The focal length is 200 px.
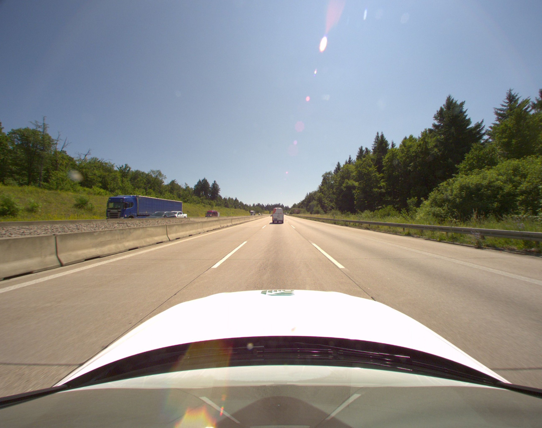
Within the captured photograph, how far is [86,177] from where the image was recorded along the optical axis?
62.4 meters

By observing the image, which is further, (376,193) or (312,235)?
(376,193)

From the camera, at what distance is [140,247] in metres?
9.86

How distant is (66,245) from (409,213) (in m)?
25.5

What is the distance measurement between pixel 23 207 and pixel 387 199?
66.7 m

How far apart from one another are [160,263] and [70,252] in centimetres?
309

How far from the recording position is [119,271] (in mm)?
5461

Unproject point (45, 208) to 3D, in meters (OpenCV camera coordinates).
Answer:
(-32.68, -0.57, 28.84)

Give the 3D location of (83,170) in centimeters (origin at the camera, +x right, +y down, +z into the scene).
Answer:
(-5695, -1259, 6033)

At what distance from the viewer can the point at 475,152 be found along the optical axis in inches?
1176

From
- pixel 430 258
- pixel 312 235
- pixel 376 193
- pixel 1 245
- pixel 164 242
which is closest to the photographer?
pixel 1 245

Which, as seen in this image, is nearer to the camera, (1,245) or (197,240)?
(1,245)

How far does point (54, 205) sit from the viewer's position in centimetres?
3084

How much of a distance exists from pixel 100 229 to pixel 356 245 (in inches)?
483

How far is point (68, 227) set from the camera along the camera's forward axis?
29.5ft

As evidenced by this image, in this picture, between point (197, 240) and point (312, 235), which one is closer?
point (197, 240)

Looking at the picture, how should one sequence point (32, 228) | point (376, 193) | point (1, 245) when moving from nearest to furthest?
point (1, 245), point (32, 228), point (376, 193)

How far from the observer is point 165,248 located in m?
9.38

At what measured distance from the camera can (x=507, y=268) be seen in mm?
5465

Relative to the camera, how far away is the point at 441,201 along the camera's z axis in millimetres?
17689

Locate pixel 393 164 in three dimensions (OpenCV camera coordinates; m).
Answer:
(30.83, -12.41, 52.82)

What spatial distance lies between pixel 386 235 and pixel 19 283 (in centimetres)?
1729

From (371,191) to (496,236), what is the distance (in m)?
45.6
